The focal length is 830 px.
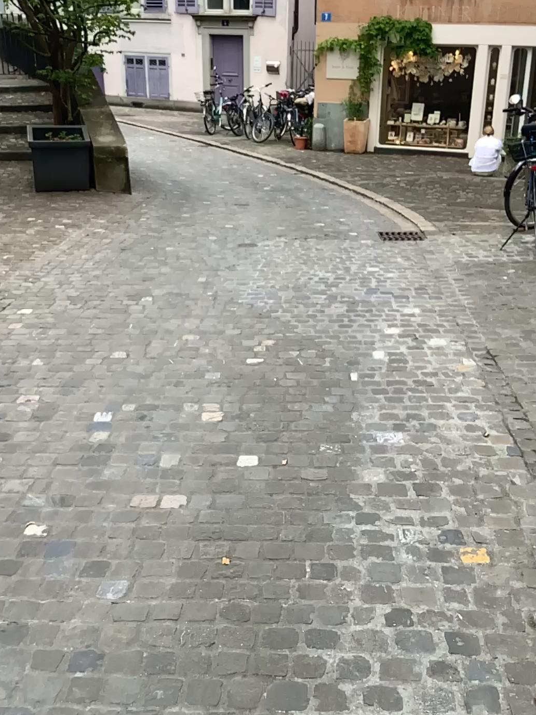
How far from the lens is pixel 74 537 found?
9.08 ft

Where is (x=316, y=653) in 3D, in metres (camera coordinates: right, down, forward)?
(0.13, 0.78, 2.22)

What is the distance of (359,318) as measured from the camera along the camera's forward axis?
16.1ft

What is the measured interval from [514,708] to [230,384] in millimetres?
2220

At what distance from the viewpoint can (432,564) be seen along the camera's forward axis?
2590 millimetres

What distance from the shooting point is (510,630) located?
7.53ft

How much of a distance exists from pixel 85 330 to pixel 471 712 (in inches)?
130

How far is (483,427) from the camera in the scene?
3520mm

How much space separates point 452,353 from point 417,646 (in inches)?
91.1

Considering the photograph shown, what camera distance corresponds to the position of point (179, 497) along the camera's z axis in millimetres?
3003

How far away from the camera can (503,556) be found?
2620 mm

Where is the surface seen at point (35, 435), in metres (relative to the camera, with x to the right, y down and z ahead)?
(-0.98, 0.33, 3.51)

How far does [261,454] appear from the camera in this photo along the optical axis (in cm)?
331

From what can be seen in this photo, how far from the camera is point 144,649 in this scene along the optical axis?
2.25 metres

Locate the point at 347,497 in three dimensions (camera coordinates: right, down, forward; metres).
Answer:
(0.28, 0.50, 2.99)
